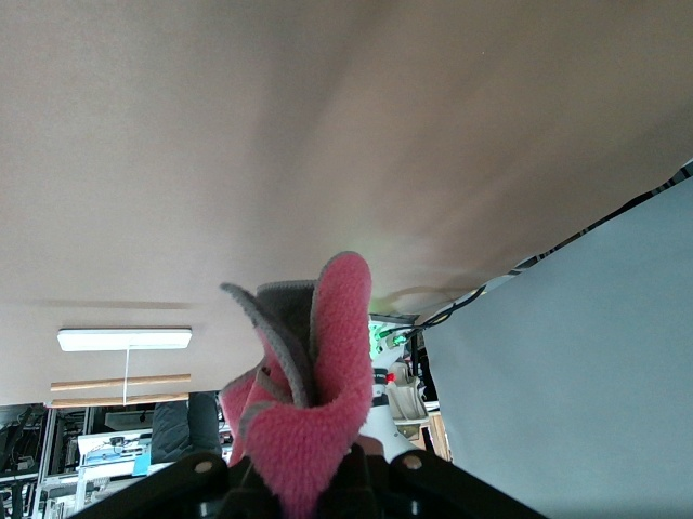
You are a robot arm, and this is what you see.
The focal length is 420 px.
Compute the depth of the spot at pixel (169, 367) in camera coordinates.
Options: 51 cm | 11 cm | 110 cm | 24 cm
110 cm
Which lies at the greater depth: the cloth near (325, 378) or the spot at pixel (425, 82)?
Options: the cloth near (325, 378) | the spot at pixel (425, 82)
the spot at pixel (425, 82)
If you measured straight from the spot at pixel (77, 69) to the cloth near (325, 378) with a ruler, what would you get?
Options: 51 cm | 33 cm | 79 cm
33 cm
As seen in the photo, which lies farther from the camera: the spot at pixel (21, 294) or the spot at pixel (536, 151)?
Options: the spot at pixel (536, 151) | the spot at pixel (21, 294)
the spot at pixel (21, 294)
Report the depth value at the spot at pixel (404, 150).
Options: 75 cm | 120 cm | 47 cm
47 cm
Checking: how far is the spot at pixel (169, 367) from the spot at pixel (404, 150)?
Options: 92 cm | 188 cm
92 cm
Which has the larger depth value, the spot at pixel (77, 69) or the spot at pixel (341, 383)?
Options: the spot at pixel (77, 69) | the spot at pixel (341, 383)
the spot at pixel (77, 69)
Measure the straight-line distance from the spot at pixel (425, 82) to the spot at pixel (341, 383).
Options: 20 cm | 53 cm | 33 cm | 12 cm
33 cm
